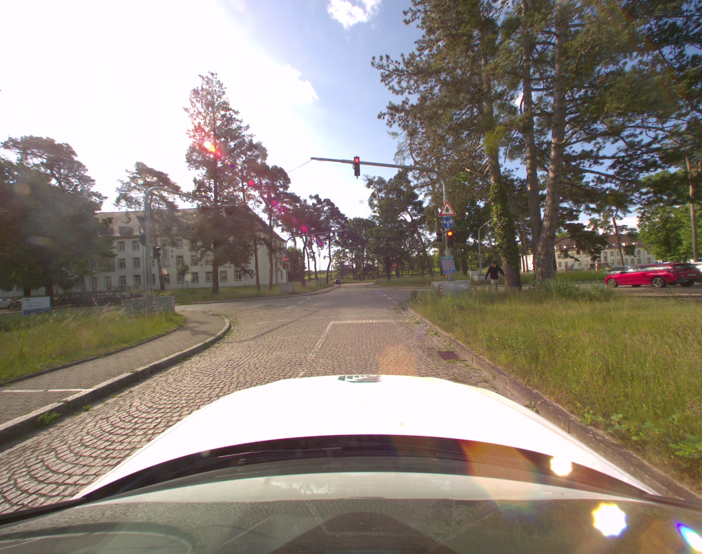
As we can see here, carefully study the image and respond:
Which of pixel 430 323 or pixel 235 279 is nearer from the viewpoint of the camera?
pixel 430 323

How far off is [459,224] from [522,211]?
20.5 metres

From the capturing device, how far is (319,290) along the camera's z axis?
3534 cm

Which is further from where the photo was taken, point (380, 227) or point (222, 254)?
point (380, 227)

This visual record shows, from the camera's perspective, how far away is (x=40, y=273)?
78.9 ft

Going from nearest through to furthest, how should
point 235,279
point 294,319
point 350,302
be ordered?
point 294,319, point 350,302, point 235,279

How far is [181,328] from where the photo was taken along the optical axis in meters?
9.34

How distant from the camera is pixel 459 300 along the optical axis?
911 centimetres

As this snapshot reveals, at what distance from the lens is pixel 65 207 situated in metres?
24.9

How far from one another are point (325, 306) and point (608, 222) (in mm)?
90342

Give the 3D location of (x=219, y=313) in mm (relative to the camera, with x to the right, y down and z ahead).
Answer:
(-7875, 2157, 15168)

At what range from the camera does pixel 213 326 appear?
983cm

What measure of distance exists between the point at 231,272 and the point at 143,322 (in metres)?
47.7

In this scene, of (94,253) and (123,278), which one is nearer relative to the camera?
(94,253)

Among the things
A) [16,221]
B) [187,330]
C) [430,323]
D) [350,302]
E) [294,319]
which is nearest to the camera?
[430,323]

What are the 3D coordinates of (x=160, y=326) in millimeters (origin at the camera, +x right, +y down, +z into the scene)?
(-6562, 1676, 8805)

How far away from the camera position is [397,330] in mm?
7410

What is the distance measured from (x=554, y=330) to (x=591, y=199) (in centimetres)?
1494

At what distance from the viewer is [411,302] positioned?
41.7ft

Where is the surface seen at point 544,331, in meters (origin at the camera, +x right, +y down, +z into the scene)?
(3.39, 1.00, 4.73)

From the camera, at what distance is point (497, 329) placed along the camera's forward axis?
16.6 ft

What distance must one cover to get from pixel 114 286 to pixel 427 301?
67198 millimetres

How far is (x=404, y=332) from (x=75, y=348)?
7652 mm
